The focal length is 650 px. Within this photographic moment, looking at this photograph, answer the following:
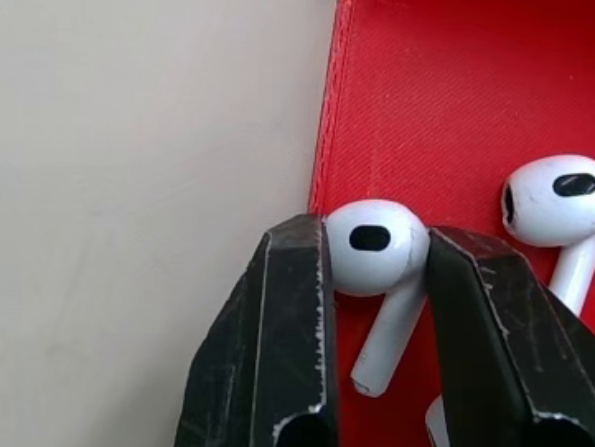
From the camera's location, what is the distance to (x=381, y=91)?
0.113 metres

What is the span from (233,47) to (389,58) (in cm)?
2.8

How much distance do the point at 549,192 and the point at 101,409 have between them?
0.082 metres

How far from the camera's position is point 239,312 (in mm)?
72

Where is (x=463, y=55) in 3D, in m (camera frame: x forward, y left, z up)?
(0.113, -0.030, 0.030)

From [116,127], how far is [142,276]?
2.6cm

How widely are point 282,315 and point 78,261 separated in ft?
0.183

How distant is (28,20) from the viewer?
114mm

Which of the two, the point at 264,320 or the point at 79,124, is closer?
the point at 264,320

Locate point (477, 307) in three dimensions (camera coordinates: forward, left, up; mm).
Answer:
(73, -20, -9)

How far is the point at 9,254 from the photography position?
112 mm

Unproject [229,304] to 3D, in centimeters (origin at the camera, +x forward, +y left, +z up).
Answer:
(7.5, 0.8, -0.9)

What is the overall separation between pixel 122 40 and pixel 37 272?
4.3 centimetres

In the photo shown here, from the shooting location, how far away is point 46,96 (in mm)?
114

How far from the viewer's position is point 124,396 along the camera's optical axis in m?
0.112

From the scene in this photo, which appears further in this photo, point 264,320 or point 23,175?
point 23,175

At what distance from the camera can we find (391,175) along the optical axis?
114mm

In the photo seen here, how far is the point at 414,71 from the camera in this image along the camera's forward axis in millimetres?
114

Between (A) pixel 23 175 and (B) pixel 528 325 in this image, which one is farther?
(A) pixel 23 175

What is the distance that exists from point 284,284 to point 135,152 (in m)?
0.051

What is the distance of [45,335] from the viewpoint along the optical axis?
112 mm
